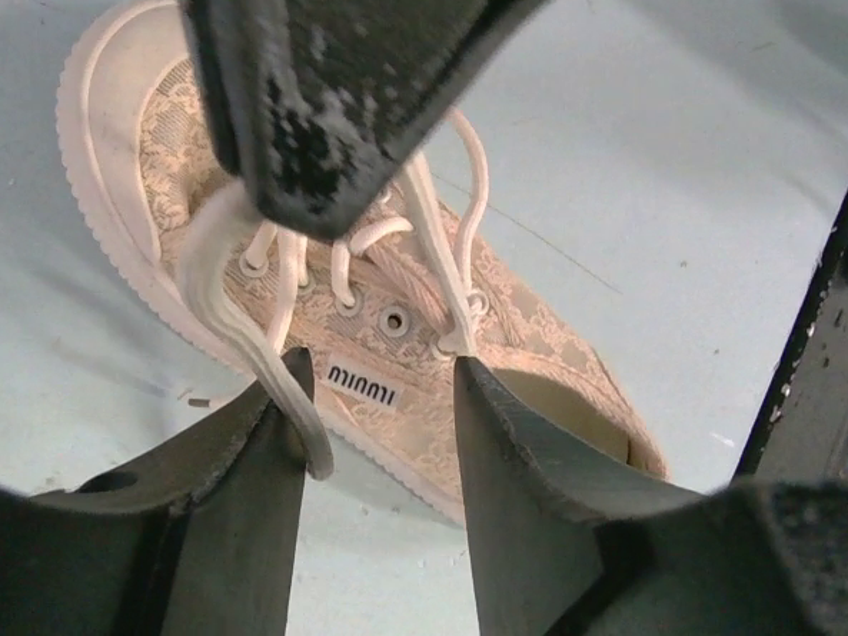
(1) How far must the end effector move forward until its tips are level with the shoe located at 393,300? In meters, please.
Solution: 0.034 m
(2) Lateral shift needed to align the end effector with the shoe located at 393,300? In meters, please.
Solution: Right: 0.004 m
